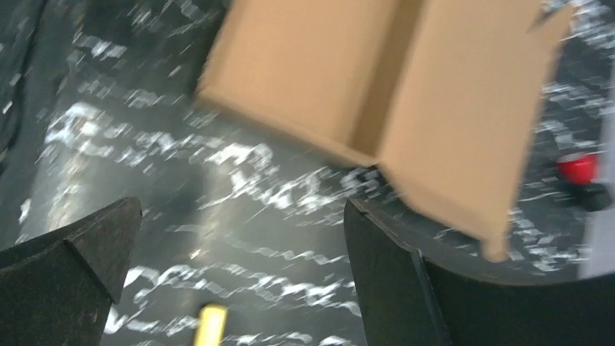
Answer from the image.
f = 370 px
* **the yellow marker at pixel 212,315 offset from gripper (L/R) (m):** left by 0.04
* **the cardboard at pixel 383,55 offset from gripper (L/R) (m):** right by 0.16
* **forward distance from the fingertips along the gripper's pointing direction to the yellow marker at pixel 212,315 (m):** 0.04
* **tool tip to the cardboard at pixel 383,55 along axis (m):** 0.28
